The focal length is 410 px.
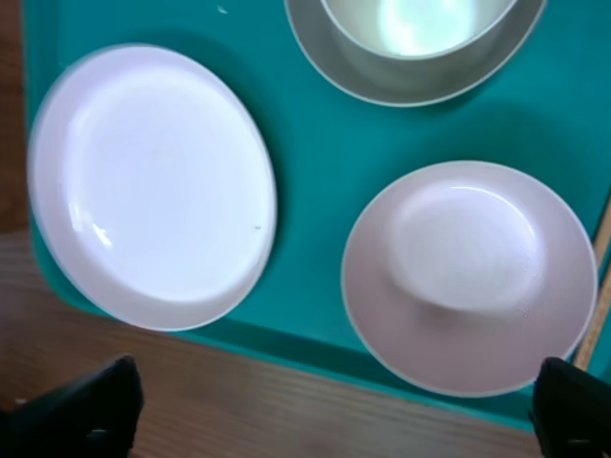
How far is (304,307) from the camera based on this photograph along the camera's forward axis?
0.948ft

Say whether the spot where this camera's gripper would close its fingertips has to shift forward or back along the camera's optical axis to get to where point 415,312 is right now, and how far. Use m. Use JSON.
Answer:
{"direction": "forward", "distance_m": 0.160}

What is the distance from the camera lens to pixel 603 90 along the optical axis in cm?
21.1

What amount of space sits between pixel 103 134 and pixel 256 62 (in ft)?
0.421

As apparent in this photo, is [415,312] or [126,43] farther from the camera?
[126,43]

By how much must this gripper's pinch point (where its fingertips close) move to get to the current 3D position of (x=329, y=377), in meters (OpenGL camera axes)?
(0.009, -0.066, -0.186)

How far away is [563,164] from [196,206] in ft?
0.773

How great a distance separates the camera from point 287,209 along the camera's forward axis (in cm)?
28.1

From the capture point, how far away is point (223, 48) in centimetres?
27.6

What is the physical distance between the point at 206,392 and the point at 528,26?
32.8 cm

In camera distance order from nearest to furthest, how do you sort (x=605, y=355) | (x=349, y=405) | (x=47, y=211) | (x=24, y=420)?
(x=24, y=420)
(x=605, y=355)
(x=349, y=405)
(x=47, y=211)

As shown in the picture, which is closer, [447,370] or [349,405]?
[447,370]

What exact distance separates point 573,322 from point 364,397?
144 mm

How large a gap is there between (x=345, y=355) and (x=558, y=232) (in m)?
0.154

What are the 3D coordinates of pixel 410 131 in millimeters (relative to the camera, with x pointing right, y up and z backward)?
(64, 59, -247)

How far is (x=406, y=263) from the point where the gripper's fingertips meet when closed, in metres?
0.172

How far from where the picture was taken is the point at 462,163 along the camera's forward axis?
217 mm

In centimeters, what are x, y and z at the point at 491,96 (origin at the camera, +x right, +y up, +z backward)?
(10.8, 7.7, -23.0)

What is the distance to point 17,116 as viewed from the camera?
1.127 feet

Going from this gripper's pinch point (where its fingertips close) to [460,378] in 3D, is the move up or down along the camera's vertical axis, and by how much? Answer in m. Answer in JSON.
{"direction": "down", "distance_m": 0.051}

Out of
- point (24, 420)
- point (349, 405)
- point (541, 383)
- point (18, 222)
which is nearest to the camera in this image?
point (24, 420)

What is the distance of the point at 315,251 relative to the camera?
280 millimetres

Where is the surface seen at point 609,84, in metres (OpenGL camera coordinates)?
(0.165, 0.078, -0.210)

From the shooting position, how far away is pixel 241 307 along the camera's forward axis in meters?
0.305

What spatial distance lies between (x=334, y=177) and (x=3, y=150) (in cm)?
28.0

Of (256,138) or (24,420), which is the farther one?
(256,138)

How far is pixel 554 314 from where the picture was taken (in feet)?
0.722
